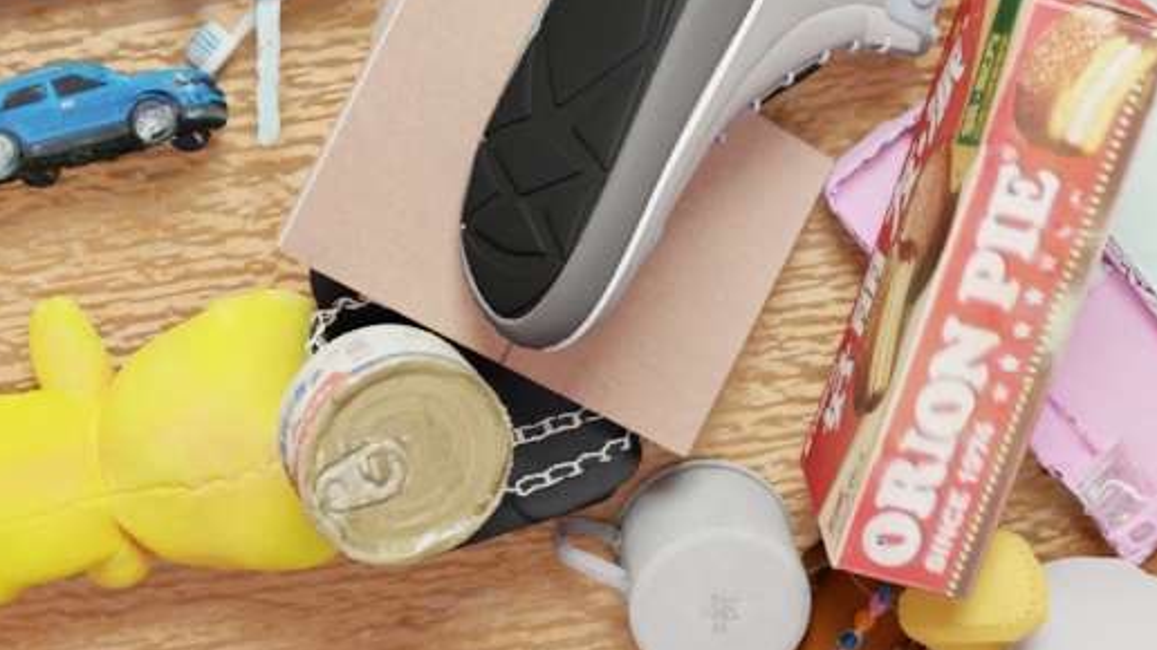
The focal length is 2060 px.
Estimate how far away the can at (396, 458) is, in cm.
79.5
